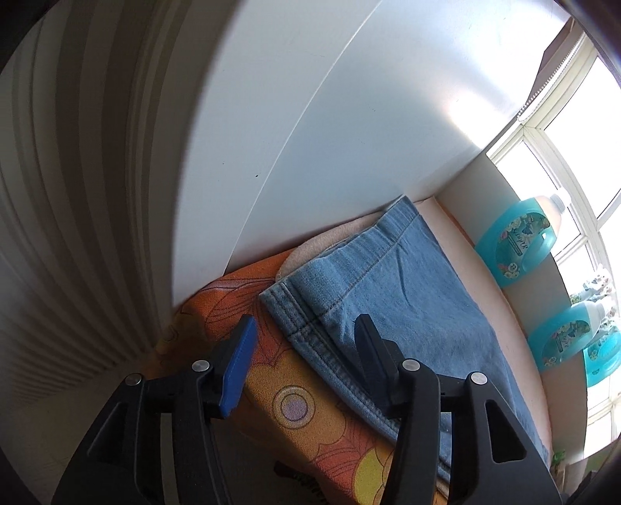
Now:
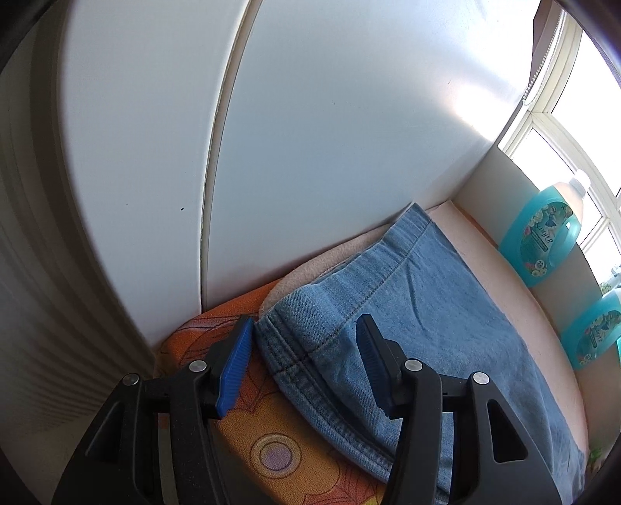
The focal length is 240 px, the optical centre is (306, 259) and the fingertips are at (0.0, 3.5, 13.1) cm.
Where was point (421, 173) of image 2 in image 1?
[414, 170]
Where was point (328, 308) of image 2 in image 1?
[335, 278]
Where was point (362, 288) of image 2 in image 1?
[362, 263]
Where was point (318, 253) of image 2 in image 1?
[323, 230]
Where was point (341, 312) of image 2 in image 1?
[346, 281]
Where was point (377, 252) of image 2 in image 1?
[372, 235]
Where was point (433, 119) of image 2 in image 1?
[431, 123]
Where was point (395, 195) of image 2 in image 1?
[388, 187]
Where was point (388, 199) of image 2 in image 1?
[383, 189]
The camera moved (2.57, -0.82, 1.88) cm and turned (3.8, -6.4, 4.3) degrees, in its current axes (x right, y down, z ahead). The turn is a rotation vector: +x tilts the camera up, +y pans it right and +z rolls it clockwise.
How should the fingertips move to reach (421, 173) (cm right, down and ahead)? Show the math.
Match in image 1: (414, 170)
Lens distortion: large, but it mostly cancels out here
With the camera's turn undone = (414, 170) rotated by (-3.8, 6.4, -4.3) degrees = (438, 174)
Parallax in x = 438 − 421 = 17 px
Pixels from centre = 438 − 306 = 132 px
Depth = (focal length × move right − pixels from centre × move ahead) / parallax = (240 × 2.57 − 132 × 1.88) / 17 = (616.8 − 248.16) / 17 = 368.64 / 17 = 21.7 cm
Right of the camera ≈ 11.9 cm
Down from the camera ≈ -8.9 cm
From the fingertips = (right, down, depth) − fingertips = (11.9, -8.9, 21.7) − (0.0, 3.5, 13.1) = (11.9, -12.4, 8.6) cm
Between the fingers? no
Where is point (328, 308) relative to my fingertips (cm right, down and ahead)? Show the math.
Match in image 1: (335, 278)
Lens distortion: small
With the camera's turn undone = (335, 278) rotated by (-3.8, 6.4, -4.3) degrees = (365, 291)
Parallax in x = 365 − 328 = 37 px
Pixels from centre = 365 − 306 = 59 px
Depth = (focal length × move right − pixels from centre × move ahead) / parallax = (240 × 2.57 − 59 × 1.88) / 37 = (616.8 − 110.92) / 37 = 505.88 / 37 = 13.7 cm
Right of the camera = (x − centre x) × depth / focal length = (328 − 306) × 13.7 / 240 = 1.3 cm
Down from the camera = (y − centre y) × depth / focal length = (308 − 259) × 13.7 / 240 = 2.8 cm
From the fingertips = (right, down, depth) − fingertips = (1.3, 2.8, 13.7) − (0.0, 3.5, 13.1) = (1.3, -0.7, 0.6) cm
Between the fingers? maybe
